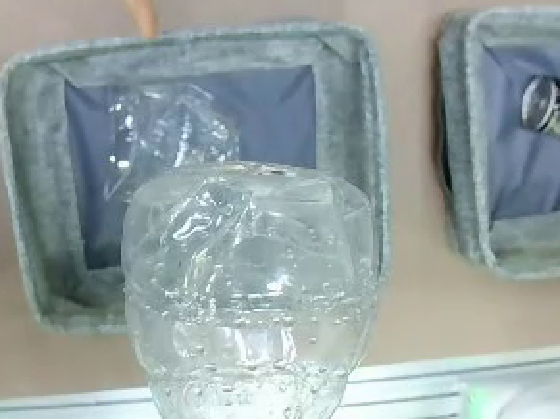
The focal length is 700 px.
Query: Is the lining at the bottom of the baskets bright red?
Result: No, the lining is a dark blue or slate colour.
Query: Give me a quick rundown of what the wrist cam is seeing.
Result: A clear, transparent plastic object, probably a bottle, fills the lower middle of the view close to the camera. Behind it are two grey fabric baskets on a tan surface, one with crumpled clear plastic inside and the other, cut off at the right, holding a small shiny item. A pale ridged strip runs along the bottom edge.
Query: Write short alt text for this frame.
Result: A clear plastic object close to the camera, above two grey fabric baskets on a tan surface.
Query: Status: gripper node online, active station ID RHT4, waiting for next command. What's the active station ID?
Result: The active station ID is RHT4.
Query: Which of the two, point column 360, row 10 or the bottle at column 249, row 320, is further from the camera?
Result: Point column 360, row 10 is more distant.
